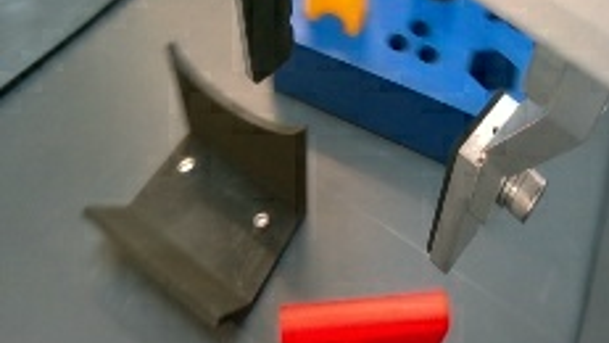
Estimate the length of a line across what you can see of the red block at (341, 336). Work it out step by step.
Physical size: about 9.7 cm
Opposite edges: (283, 342), (449, 327)
Size in the image = sqrt((449 - 283)^2 + (342 - 327)^2) = 167 px
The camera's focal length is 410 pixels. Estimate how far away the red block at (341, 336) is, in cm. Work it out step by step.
Distance = focal length * physical size / size in the image = 410 * 9.7 / 167 = 23.8 cm
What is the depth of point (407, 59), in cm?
34.2
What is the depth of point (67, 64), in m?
0.40
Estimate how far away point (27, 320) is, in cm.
28.4
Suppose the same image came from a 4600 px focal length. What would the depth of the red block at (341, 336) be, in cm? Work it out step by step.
Distance = focal length * physical size / size in the image = 4600 * 9.7 / 167 = 267.2 cm
